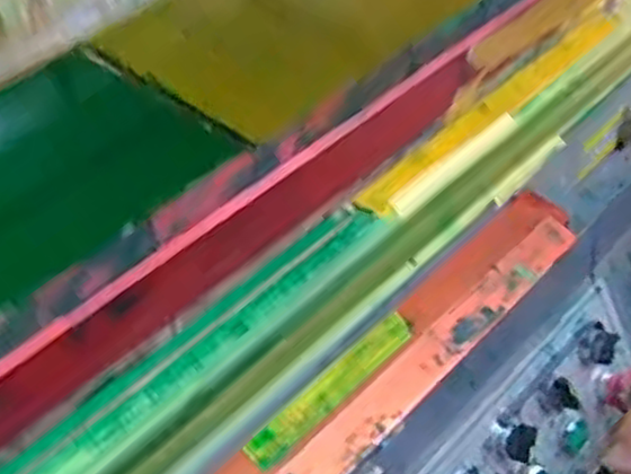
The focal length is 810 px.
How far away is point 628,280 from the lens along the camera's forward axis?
2.234ft

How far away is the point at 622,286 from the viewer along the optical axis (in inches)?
26.66

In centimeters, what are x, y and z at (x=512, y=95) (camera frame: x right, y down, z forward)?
(14.9, -10.6, 60.3)

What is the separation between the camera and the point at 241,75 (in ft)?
2.399

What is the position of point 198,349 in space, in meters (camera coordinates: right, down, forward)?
(-0.066, 0.065, 0.465)

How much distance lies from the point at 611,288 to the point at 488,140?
189mm

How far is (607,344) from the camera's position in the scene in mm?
638

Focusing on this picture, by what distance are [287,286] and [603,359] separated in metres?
0.302

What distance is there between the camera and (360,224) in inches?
21.01

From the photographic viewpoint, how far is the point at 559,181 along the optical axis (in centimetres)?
61.1

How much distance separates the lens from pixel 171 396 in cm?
44.7

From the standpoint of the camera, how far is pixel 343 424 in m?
0.438

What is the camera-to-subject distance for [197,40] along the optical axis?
2.390ft

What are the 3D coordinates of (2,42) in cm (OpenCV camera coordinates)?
(-6.0, -3.7, 16.0)
